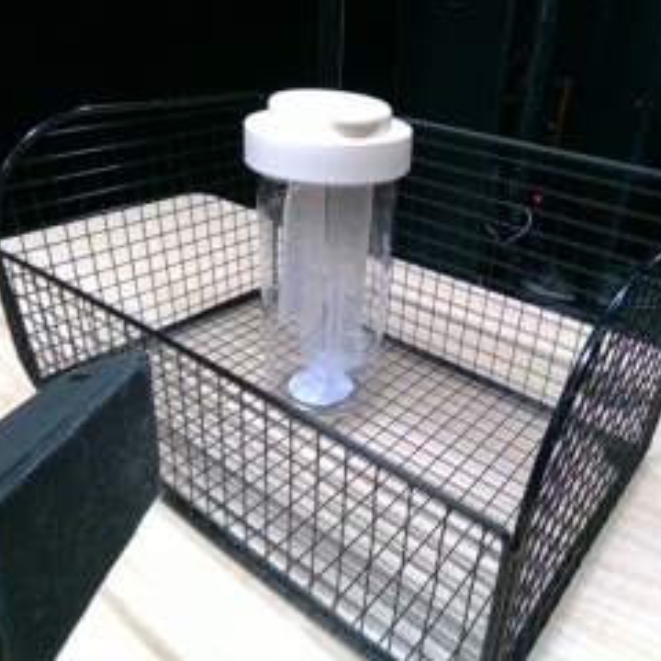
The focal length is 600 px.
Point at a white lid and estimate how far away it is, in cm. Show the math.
Location: (326, 136)
Edge pixels: (246, 136), (411, 136)
Span in the image = 411 - 246 = 165 px
Real span ≈ 7.9 cm
Distance from the camera = focal length × real span / span in the image = 600 × 7.9 / 165 = 28.7 cm
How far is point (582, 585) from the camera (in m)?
0.281
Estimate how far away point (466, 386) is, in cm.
41.6
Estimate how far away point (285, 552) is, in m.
0.280
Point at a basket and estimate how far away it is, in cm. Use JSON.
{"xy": [513, 466], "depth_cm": 34.7}
